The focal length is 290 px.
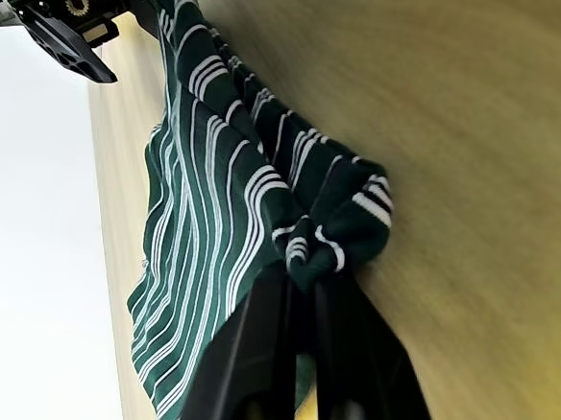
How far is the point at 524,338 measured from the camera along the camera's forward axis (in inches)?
2.22

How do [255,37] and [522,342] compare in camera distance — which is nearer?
[522,342]

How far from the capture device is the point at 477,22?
69mm

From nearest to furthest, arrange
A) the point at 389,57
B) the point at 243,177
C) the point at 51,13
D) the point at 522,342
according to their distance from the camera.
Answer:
the point at 522,342 → the point at 389,57 → the point at 243,177 → the point at 51,13

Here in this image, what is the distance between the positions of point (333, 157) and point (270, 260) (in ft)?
0.139

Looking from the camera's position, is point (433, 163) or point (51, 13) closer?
point (433, 163)

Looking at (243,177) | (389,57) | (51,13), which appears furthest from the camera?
(51,13)

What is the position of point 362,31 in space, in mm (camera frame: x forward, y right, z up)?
(98, 27, 57)

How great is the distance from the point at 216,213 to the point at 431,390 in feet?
0.370

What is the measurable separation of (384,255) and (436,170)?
0.089ft

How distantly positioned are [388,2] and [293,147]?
0.052m

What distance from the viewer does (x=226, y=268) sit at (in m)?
0.138

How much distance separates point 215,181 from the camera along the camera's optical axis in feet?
0.468

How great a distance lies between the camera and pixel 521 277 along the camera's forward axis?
5.8 centimetres

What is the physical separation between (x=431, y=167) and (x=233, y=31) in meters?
0.148

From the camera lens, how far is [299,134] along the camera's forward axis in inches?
4.50

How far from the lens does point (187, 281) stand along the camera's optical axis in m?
0.189

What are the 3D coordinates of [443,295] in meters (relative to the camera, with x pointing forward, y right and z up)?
(0.071, 0.042, -0.022)

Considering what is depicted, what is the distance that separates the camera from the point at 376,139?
0.090 meters

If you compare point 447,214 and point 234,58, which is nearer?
point 447,214

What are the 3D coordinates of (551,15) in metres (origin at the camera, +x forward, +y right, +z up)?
(0.057, 0.054, 0.039)

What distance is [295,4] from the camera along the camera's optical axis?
0.422ft

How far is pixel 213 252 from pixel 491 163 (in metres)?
0.125
